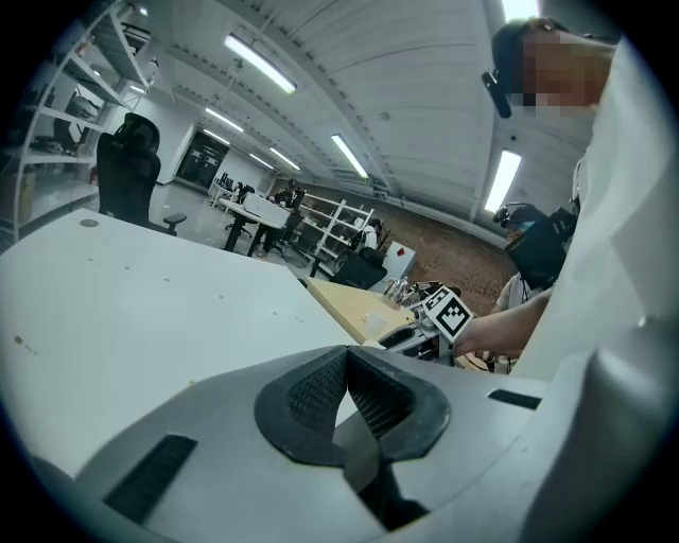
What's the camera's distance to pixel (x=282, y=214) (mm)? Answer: 2191 millimetres, roughly.
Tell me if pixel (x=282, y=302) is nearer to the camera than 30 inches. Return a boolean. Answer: true
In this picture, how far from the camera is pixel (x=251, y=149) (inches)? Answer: Approximately 167.3 inches.
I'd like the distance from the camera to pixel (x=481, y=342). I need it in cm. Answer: Maybe 23.4 centimetres.
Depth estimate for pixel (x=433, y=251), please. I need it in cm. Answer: 324.0 centimetres, roughly.
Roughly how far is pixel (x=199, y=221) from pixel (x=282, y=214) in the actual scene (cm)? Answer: Estimated: 226.3 centimetres.
